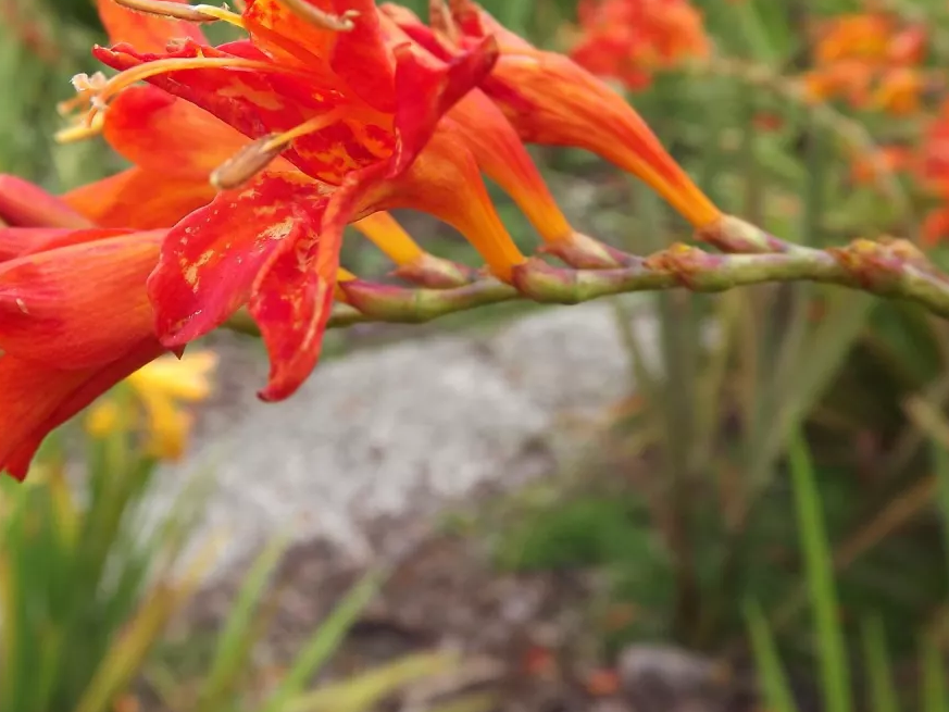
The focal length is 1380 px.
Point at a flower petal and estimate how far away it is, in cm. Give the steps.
Location: (273, 108)
Endpoints: (98, 47), (390, 152)
Span in pixels = √((390 − 98)² + (152 − 47)²) = 310 px
Real span ≈ 3.2 cm
Depth = focal length × real span ÷ span in pixels = 1380 × 3.2 ÷ 310 = 14.2 cm
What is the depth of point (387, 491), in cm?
62.8
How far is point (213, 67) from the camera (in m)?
0.138
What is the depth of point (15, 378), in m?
0.137
